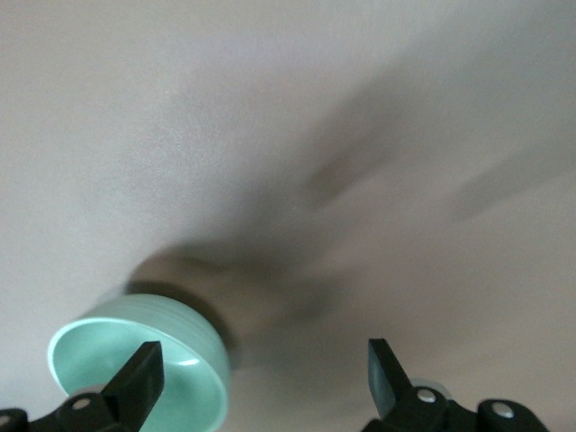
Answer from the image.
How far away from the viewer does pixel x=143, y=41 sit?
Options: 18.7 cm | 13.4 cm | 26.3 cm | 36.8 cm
18.7 cm

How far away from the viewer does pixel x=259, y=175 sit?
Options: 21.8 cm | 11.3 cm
21.8 cm

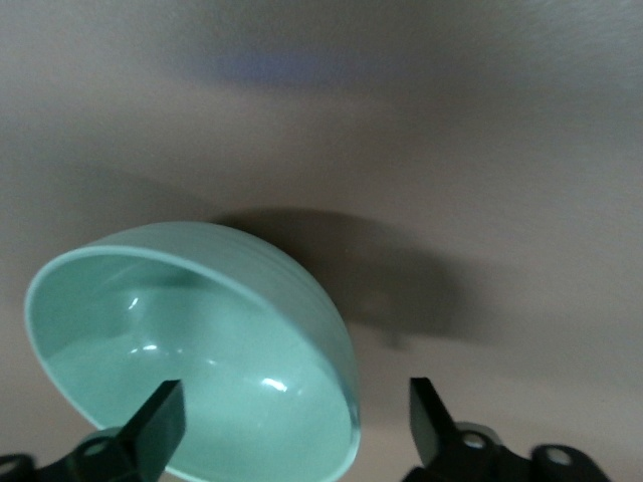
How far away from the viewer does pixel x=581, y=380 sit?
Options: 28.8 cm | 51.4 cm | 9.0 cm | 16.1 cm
16.1 cm

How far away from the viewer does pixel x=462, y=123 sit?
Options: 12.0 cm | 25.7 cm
12.0 cm

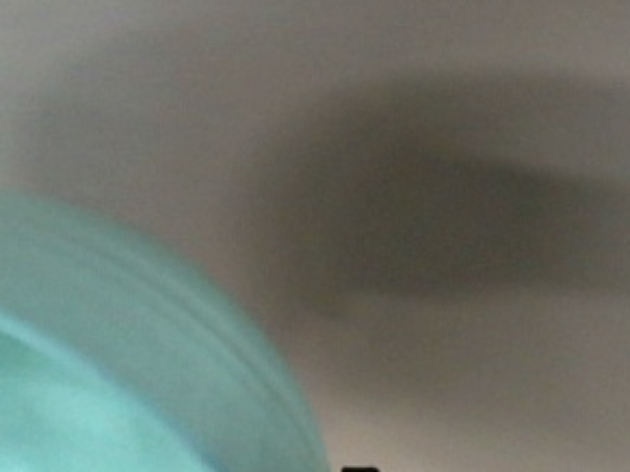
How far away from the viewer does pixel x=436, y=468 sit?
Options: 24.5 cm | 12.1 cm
24.5 cm

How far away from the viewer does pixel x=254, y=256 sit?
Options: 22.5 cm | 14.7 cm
22.5 cm

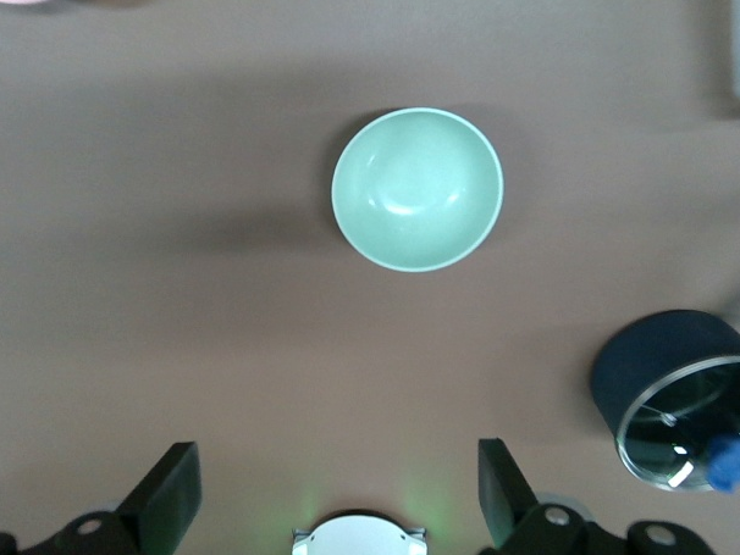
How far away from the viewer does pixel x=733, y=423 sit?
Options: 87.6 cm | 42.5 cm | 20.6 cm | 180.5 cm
42.5 cm

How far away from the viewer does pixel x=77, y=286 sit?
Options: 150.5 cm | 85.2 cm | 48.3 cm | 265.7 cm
48.3 cm

